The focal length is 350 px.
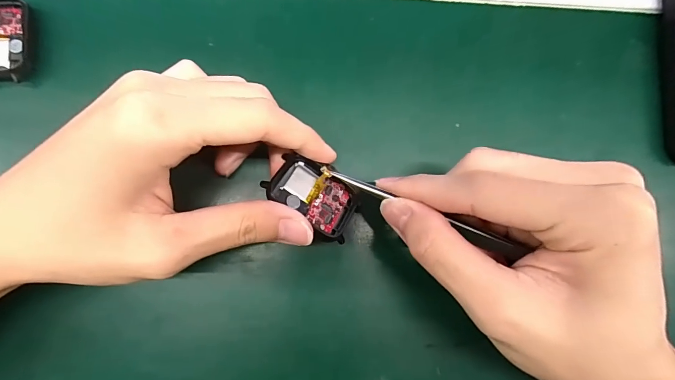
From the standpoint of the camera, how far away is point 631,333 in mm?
142

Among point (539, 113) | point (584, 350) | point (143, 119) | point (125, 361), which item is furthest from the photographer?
point (539, 113)

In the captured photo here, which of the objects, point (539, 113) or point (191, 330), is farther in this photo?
point (539, 113)

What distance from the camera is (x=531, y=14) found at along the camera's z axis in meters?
0.23

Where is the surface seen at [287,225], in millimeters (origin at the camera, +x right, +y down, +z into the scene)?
(-23, 16, 157)

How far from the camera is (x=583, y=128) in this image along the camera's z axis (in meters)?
0.23

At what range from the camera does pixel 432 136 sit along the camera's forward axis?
21.1 centimetres

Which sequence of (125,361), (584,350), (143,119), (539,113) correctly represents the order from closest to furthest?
(143,119) → (584,350) → (125,361) → (539,113)

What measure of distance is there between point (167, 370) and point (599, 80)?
1.002ft

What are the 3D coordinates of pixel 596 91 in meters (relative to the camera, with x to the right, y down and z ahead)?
(0.157, -0.061, 0.230)

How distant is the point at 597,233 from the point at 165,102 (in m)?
0.16

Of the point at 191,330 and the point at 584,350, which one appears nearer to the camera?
the point at 584,350

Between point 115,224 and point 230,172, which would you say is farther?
point 230,172

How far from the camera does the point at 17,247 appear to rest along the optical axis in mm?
128

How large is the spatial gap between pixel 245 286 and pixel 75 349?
91 mm

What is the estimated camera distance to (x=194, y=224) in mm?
143

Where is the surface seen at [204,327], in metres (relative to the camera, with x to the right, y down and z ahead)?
(-0.073, 0.075, 0.187)

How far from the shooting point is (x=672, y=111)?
227 millimetres

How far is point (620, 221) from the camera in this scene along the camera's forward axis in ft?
0.42

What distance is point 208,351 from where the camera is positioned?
0.19 m

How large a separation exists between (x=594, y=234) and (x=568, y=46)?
15.3 cm

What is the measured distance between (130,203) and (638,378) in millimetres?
209

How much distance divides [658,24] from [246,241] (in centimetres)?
28.3
